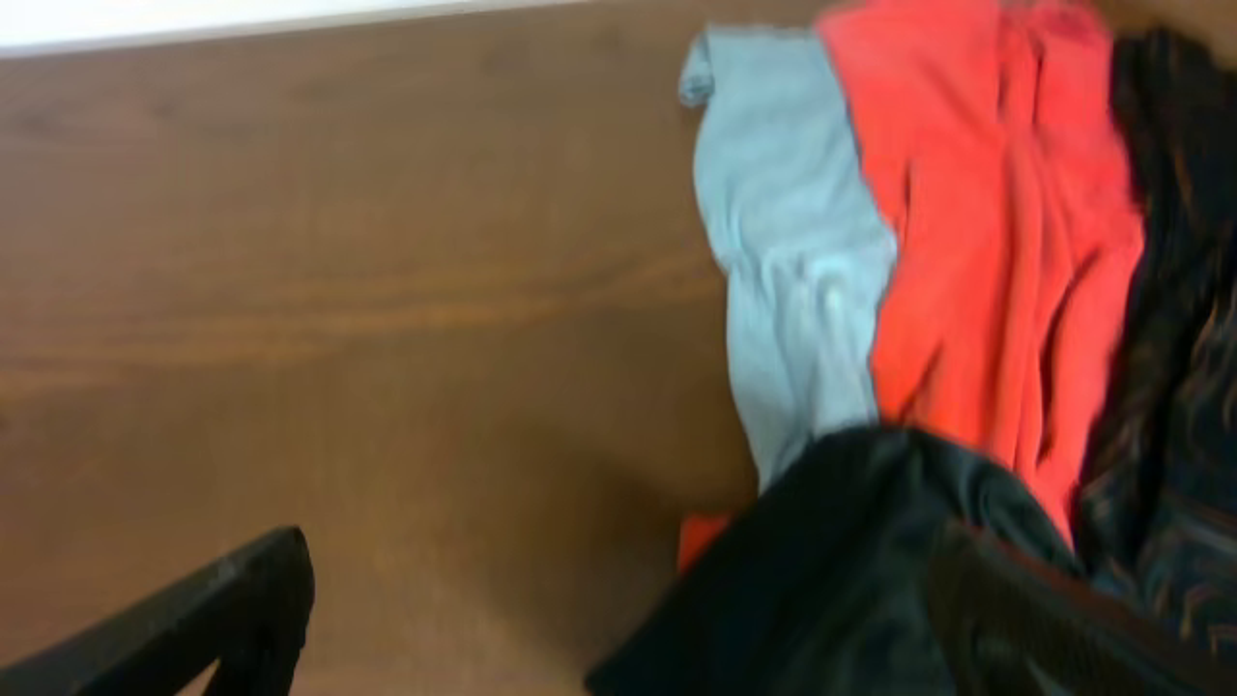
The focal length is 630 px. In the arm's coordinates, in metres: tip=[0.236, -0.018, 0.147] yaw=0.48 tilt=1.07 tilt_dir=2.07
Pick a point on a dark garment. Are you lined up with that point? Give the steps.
Dark garment: at (1156, 495)
Going straight down, the gripper lands: below the image
Error right in the image ≈ 0.215 m
Error up in the image ≈ 0.076 m
Image right, in the arm's axes = (cos(yaw), sin(yaw)) = (cos(0.48), sin(0.48)) = (0.887, 0.462)
Image up, in the arm's axes = (-sin(yaw), cos(yaw)) = (-0.462, 0.887)
Move = error right × image right + error up × image up = 0.215 × (0.887, 0.462) + 0.076 × (-0.462, 0.887) = (0.156, 0.167) m
New position = tip + move = (0.236, -0.018) + (0.156, 0.167) = (0.392, 0.149) m
Length of the move = √(0.156² + 0.167²) = 0.229 m
Lined up (within 0.02 m)? 0.229 ≥ 0.02, so no
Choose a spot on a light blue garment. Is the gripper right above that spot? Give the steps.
Light blue garment: at (801, 238)
Going straight down, the gripper lands: below the image
Error right in the image ≈ 0.099 m
Error up in the image ≈ 0.228 m
Image right, in the arm's axes = (cos(yaw), sin(yaw)) = (cos(0.48), sin(0.48)) = (0.887, 0.462)
Image up, in the arm's axes = (-sin(yaw), cos(yaw)) = (-0.462, 0.887)
Move = error right × image right + error up × image up = 0.099 × (0.887, 0.462) + 0.228 × (-0.462, 0.887) = (-0.018, 0.248) m
New position = tip + move = (0.236, -0.018) + (-0.018, 0.248) = (0.218, 0.230) m
Length of the move = √((-0.018)² + 0.248²) = 0.249 m
Lined up (within 0.02 m)? 0.249 ≥ 0.02, so no
